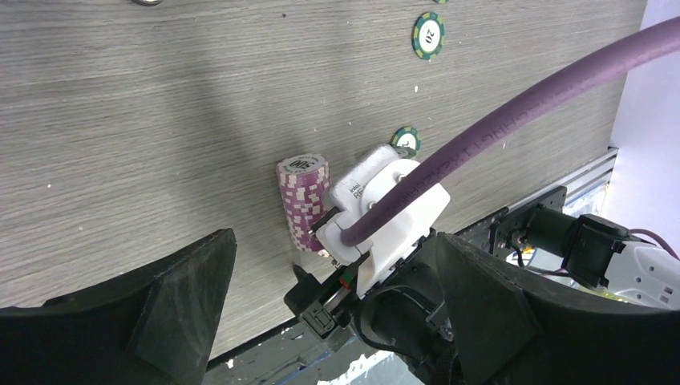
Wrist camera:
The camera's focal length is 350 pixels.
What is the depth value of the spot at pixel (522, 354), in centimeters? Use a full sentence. The camera is separated from the spot at pixel (522, 354) by 7.8 centimeters.
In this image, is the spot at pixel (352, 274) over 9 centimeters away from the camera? Yes
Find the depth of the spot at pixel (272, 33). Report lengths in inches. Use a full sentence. Relative to the camera, the spot at pixel (272, 33) sits at a depth of 9.3 inches.
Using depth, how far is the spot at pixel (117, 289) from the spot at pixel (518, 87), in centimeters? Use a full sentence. A string stretched from the spot at pixel (117, 289) to the spot at pixel (518, 87) would measure 46.4 centimeters.
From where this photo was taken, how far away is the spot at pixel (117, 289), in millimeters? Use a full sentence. The spot at pixel (117, 289) is at a depth of 80 millimeters.
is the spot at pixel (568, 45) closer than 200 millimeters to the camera No
